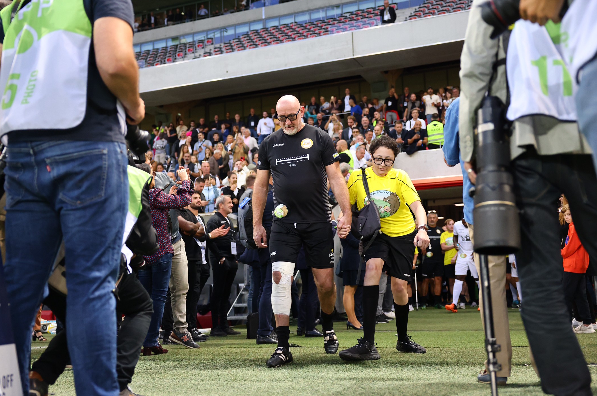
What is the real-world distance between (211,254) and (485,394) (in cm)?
560

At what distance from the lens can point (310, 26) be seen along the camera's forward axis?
837 inches

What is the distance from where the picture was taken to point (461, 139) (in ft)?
6.87

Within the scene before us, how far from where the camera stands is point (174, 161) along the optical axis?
61.0 feet

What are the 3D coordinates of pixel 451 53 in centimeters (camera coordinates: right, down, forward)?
(522, -491, 1909)

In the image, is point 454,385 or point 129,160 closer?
point 454,385

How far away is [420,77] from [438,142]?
7.64 meters

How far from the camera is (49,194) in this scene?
1.82 meters

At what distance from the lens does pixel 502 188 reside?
72.2 inches

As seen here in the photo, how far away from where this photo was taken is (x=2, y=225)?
7.43 ft

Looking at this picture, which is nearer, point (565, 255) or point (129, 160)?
point (129, 160)

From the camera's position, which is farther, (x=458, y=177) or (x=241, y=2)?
(x=241, y=2)

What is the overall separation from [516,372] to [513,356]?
0.71m

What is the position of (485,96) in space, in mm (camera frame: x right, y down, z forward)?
(675, -365, 2023)

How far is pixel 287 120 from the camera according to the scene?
4.23 meters

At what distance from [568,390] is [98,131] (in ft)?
5.70

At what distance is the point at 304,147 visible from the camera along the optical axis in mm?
4232

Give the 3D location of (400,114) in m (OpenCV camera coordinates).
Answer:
(3.11, -2.55, 17.02)

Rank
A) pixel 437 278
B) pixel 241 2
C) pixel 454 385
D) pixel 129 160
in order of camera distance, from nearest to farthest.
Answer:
pixel 454 385 → pixel 129 160 → pixel 437 278 → pixel 241 2

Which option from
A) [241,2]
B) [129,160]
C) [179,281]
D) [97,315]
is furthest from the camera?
[241,2]

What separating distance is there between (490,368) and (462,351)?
2523 millimetres

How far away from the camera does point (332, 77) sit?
21.4 m

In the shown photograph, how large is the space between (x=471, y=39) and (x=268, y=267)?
13.8 ft
